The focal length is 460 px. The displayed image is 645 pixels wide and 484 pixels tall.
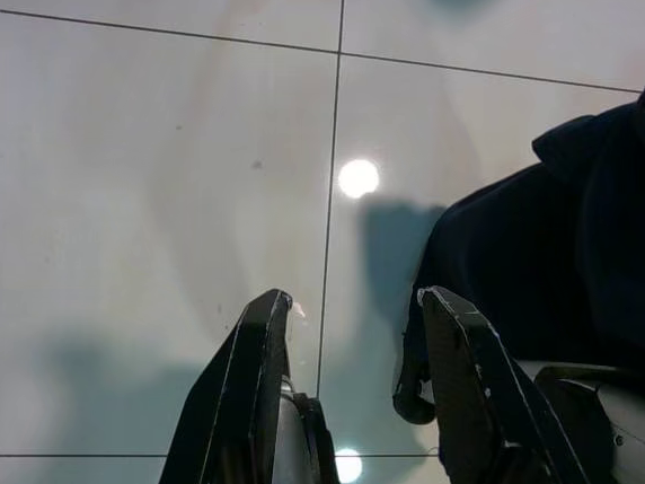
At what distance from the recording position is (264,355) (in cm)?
8.2

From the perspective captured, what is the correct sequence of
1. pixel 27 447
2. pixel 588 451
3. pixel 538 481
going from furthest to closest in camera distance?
pixel 27 447 > pixel 588 451 > pixel 538 481

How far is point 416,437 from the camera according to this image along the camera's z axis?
661 mm

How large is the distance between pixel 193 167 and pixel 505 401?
1.908ft

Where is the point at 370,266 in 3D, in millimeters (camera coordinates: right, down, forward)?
(68, 35, 656)

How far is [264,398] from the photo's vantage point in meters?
0.079

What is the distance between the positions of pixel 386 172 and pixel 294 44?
0.219m

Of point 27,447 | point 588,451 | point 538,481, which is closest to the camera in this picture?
point 538,481

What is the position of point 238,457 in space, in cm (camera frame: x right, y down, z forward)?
(-1.3, 3.3, 6.8)

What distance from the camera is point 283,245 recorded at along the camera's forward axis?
0.622m

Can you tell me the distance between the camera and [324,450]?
287 millimetres

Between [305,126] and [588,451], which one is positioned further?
[305,126]

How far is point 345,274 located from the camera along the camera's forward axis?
646 mm

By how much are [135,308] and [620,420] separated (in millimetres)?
547

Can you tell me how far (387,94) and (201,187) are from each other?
29.5 cm

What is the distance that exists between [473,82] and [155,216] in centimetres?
49.7

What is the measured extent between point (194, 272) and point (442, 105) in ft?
1.412

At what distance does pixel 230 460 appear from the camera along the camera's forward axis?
67 millimetres

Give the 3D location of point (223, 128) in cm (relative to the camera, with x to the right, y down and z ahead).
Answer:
(-13.5, -15.5, 61.1)

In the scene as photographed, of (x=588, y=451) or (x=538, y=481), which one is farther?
(x=588, y=451)

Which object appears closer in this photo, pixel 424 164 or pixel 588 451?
pixel 588 451

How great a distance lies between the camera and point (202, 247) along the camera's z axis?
61.6cm

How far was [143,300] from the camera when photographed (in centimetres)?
60.6
